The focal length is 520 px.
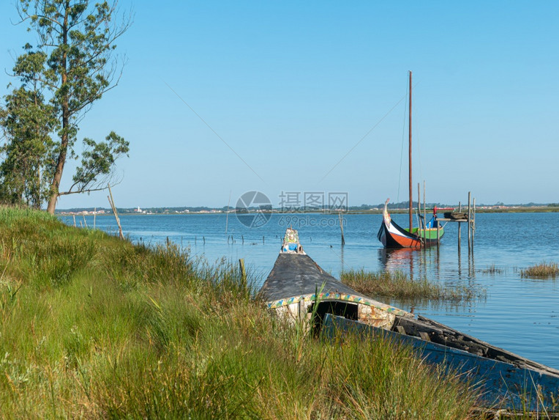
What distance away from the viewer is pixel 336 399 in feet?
13.3

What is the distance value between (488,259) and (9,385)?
3062 centimetres

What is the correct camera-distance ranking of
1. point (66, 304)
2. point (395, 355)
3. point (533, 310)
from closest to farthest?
point (395, 355) < point (66, 304) < point (533, 310)

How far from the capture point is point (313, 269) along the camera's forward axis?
13451 mm

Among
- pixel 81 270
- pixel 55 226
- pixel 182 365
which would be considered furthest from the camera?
pixel 55 226

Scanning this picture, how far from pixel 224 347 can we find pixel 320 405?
92 centimetres

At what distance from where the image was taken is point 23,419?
312 cm

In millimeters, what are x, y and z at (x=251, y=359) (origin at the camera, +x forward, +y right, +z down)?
(4081, -221, 1179)

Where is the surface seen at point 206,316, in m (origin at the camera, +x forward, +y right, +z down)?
(5.57, -0.78, 1.14)

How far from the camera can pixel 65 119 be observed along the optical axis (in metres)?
33.6

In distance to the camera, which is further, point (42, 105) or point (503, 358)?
point (42, 105)

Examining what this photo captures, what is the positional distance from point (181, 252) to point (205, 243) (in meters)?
39.0

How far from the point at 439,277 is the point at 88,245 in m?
15.8

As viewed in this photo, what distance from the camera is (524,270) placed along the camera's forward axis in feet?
74.6

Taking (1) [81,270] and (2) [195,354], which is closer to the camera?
(2) [195,354]

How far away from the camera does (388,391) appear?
402 centimetres

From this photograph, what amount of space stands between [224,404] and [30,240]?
9797 mm

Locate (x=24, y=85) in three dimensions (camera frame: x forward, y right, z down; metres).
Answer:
(32.43, -15.81, -7.72)

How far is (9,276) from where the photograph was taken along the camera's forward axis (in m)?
7.44

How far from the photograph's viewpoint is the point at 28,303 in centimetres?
573

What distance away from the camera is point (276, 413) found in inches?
135

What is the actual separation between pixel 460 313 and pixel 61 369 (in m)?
12.0
